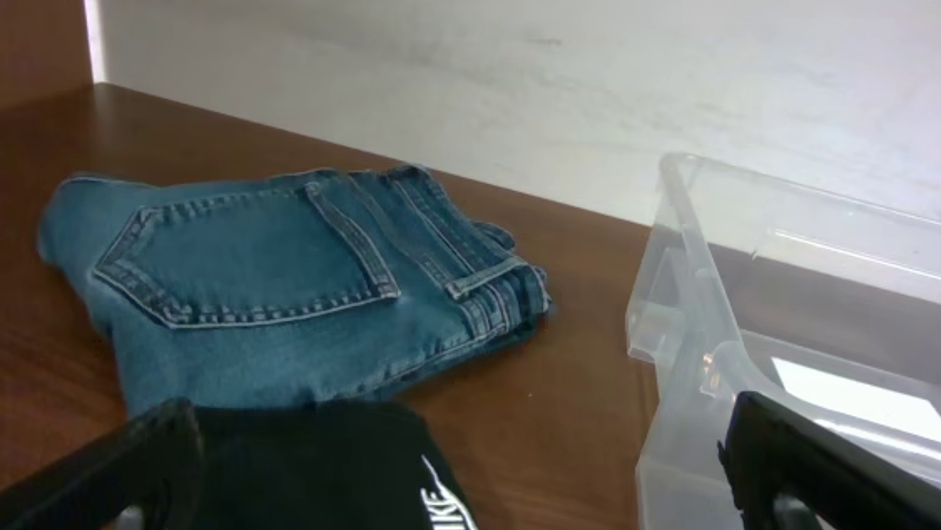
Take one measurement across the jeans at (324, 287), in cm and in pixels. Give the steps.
Real span: about 28.0 cm
Edge pixels: (79, 295), (543, 281)
Span in the image = sqrt((543 - 79)^2 + (295 - 281)^2) = 464 px
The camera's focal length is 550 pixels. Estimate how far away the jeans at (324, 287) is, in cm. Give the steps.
Depth = focal length * real span / span in the image = 550 * 28.0 / 464 = 33.2 cm
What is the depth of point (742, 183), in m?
0.40
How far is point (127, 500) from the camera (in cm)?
7.5
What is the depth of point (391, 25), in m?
0.58
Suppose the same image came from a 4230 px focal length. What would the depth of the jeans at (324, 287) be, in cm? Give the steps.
Depth = focal length * real span / span in the image = 4230 * 28.0 / 464 = 255.3 cm
